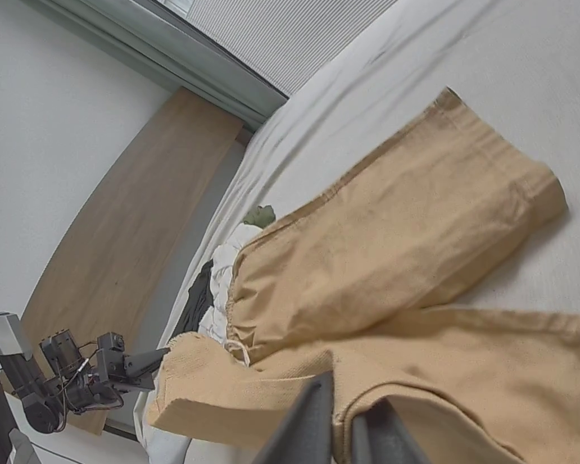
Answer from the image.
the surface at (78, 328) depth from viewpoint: 89 centimeters
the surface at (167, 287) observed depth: 109 centimeters
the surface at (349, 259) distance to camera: 28 centimeters
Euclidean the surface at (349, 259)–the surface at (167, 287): 99 centimeters
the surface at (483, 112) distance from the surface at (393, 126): 15 centimeters
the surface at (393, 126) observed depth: 38 centimeters
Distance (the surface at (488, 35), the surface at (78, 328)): 131 centimeters
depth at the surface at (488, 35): 28 centimeters
